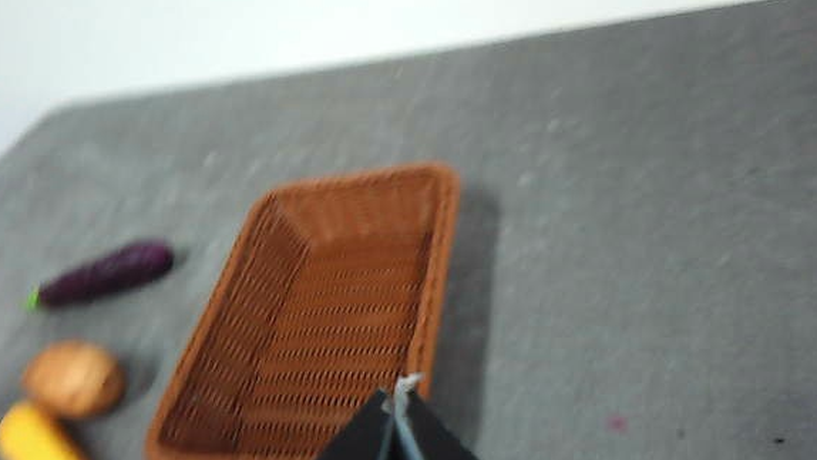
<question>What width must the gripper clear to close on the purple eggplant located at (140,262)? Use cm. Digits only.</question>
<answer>3.4</answer>
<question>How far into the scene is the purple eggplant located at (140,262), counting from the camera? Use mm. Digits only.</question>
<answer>620</answer>
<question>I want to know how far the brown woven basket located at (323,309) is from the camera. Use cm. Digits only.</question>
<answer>53.9</answer>
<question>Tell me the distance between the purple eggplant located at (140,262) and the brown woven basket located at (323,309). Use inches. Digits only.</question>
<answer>8.2</answer>
